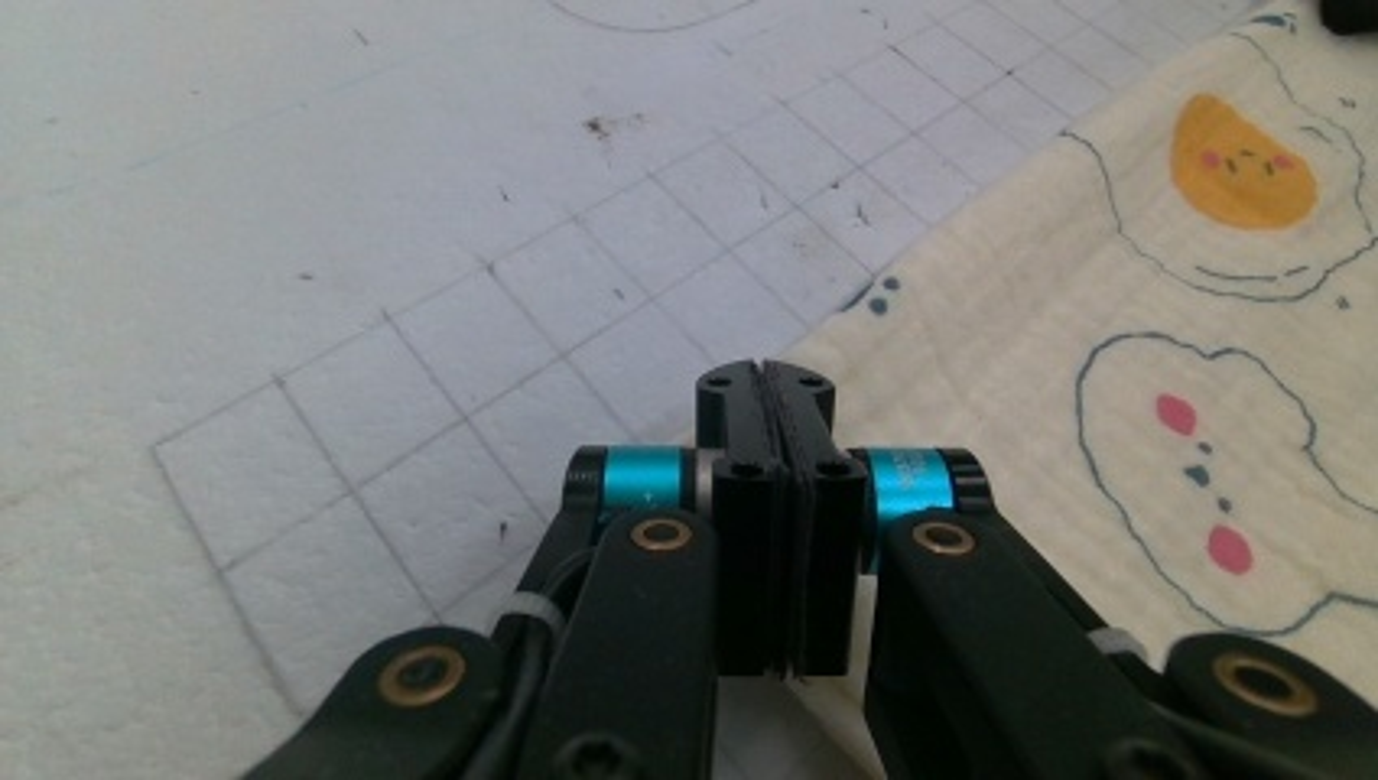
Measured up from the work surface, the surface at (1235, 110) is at 0.0 centimeters.
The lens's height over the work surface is 10.6 centimeters.
